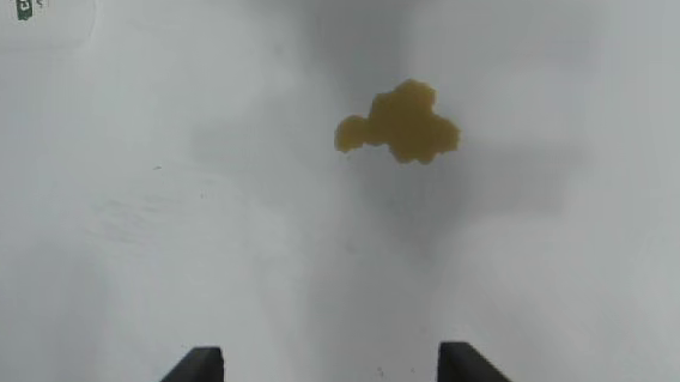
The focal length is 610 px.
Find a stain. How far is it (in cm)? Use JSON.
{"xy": [401, 121], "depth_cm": 30.3}
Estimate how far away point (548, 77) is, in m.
0.268
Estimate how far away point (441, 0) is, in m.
0.288
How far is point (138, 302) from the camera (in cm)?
40.6
